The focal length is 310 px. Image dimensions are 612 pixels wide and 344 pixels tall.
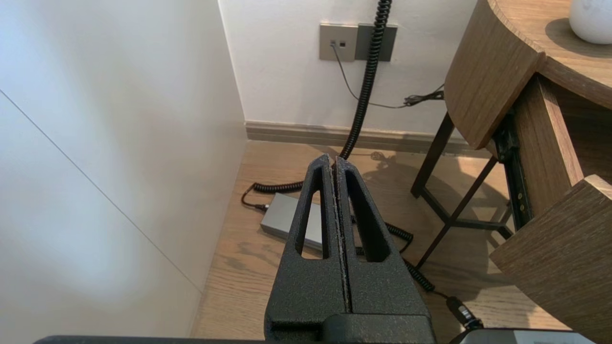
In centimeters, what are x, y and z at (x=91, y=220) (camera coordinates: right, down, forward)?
(-27.9, 5.9, 40.2)

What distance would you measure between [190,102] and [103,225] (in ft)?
0.94

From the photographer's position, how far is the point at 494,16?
350 millimetres

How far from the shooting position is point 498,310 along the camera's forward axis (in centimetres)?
73.6

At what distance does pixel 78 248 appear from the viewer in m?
0.39

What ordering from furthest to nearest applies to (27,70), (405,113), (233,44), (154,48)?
(405,113) → (233,44) → (154,48) → (27,70)

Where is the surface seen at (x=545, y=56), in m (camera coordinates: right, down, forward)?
(0.236, -0.118, 0.303)

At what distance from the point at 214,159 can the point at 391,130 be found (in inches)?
20.71

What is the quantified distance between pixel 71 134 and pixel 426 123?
836 mm

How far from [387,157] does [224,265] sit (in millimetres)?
600

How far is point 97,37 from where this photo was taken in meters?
0.37

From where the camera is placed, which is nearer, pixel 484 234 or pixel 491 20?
pixel 491 20

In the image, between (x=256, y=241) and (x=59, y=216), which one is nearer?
(x=59, y=216)

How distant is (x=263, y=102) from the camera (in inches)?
34.57

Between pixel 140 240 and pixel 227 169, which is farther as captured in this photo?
pixel 227 169

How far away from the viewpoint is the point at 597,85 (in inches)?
11.02

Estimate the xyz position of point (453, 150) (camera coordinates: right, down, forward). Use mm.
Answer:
(471, -81, 991)

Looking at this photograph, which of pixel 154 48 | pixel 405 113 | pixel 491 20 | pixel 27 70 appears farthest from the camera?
pixel 405 113

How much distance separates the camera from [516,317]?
724 mm

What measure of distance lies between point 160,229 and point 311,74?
501 millimetres

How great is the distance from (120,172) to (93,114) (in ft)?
0.30

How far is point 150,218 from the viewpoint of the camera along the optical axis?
52.6 centimetres

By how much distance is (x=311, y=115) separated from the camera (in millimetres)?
903
